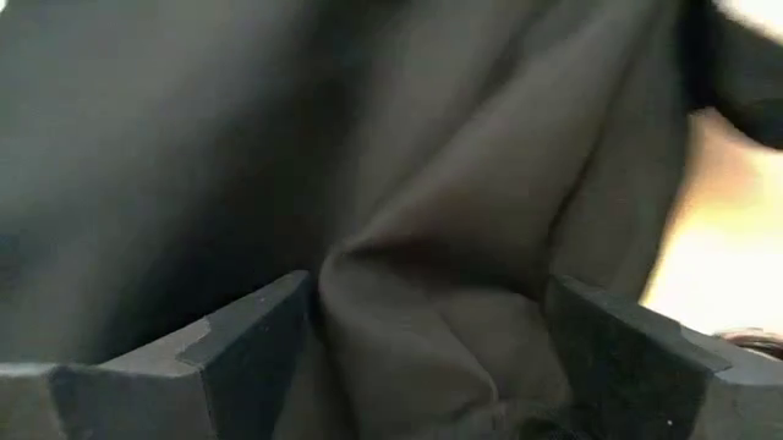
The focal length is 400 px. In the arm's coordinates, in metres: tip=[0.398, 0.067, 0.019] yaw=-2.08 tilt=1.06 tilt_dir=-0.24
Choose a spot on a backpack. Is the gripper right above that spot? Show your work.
Backpack: pixel (404, 183)
Going straight down, the gripper lands at: (436, 298)
Offset right in the image ≈ 0.000 m
Offset up in the image ≈ 0.026 m
Image right, in the arm's axes = (cos(yaw), sin(yaw)) = (cos(-2.08), sin(-2.08)) = (-0.487, -0.873)
Image up, in the arm's axes = (-sin(yaw), cos(yaw)) = (0.873, -0.487)
Move = offset right · image right + offset up · image up = 0.000 · (-0.487, -0.873) + 0.026 · (0.873, -0.487) = (0.023, -0.013) m
New position = tip + move = (0.398, 0.067) + (0.023, -0.013) = (0.421, 0.054) m
Length of the move = √(0.023² + (-0.013)²) = 0.026 m
Lined up (within 0.02 m)? 0.026 ≥ 0.02, so no
